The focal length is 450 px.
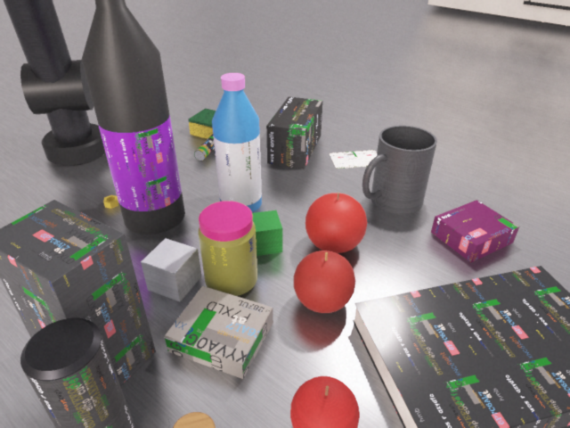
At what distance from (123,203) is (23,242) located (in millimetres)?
245

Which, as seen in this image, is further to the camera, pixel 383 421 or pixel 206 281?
pixel 206 281

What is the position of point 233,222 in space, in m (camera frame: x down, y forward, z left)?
(0.009, 0.484, 0.055)

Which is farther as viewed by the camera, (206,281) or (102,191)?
(102,191)

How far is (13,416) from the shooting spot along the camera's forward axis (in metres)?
0.413

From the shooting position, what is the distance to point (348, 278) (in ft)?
1.589

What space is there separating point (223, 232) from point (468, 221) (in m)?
0.340

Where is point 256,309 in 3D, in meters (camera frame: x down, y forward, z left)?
(0.103, 0.482, 0.031)

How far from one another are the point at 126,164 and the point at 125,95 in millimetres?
90

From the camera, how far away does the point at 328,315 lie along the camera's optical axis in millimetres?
511

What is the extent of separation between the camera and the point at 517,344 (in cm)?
44.5

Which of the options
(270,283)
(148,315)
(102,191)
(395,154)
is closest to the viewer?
(148,315)

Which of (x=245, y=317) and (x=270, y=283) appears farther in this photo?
(x=270, y=283)

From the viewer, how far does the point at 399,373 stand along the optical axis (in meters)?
0.418

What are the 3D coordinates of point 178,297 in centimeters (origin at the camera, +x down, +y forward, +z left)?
(9.7, 52.2, 12.3)

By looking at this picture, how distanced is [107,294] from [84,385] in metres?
0.086

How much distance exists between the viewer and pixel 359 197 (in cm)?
70.4

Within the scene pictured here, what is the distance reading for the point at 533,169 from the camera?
0.774 metres

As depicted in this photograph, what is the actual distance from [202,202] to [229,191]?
0.221 feet

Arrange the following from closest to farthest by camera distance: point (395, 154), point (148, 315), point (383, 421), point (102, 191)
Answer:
point (383, 421) < point (148, 315) < point (395, 154) < point (102, 191)

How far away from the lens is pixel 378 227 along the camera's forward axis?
0.642 meters

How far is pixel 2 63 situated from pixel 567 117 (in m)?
1.404

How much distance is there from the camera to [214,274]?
508 mm
